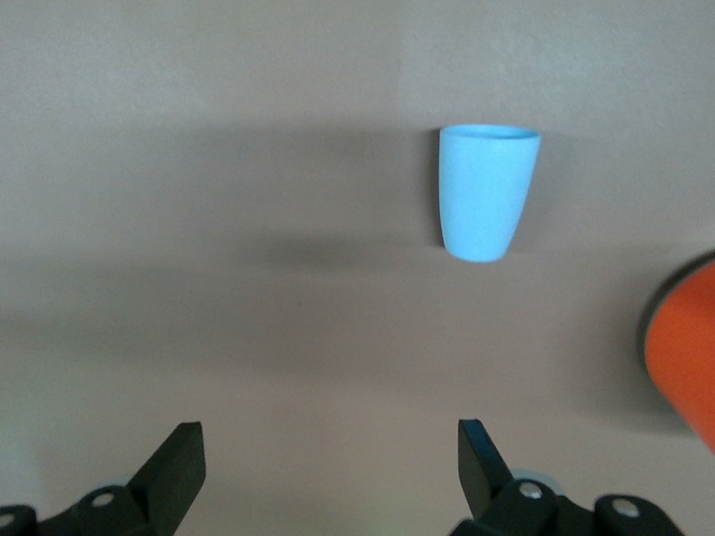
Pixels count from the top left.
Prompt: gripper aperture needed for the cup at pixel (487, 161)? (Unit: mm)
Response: In reality, the cup at pixel (487, 161) is 68 millimeters wide.

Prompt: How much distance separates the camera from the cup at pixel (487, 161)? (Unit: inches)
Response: From the viewpoint of this photo, the cup at pixel (487, 161) is 12.5 inches away.

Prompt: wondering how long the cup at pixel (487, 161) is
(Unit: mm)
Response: In the real world, the longest dimension of the cup at pixel (487, 161) is about 119 millimeters.

